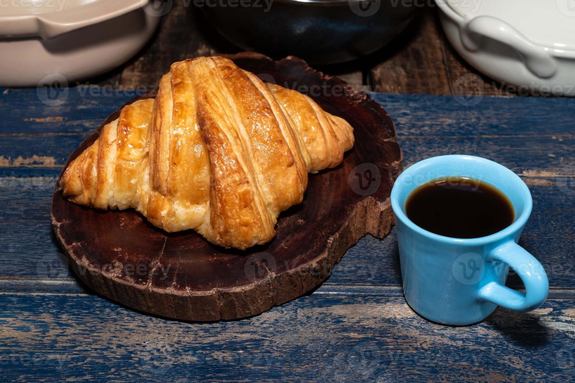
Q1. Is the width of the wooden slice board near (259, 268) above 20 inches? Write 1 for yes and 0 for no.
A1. 0

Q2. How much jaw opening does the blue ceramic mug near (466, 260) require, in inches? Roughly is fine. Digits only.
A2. 3

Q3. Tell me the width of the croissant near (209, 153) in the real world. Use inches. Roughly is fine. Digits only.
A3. 4

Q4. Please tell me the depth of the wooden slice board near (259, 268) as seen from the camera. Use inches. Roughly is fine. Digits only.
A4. 20

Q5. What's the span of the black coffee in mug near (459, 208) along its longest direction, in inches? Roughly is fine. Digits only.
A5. 2

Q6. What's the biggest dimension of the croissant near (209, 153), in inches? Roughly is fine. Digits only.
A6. 6

